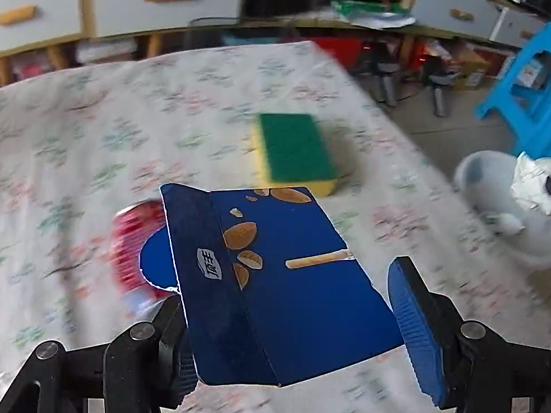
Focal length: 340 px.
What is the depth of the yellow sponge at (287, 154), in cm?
33.6
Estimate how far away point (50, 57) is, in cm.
75.4
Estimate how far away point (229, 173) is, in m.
0.338
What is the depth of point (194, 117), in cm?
38.4
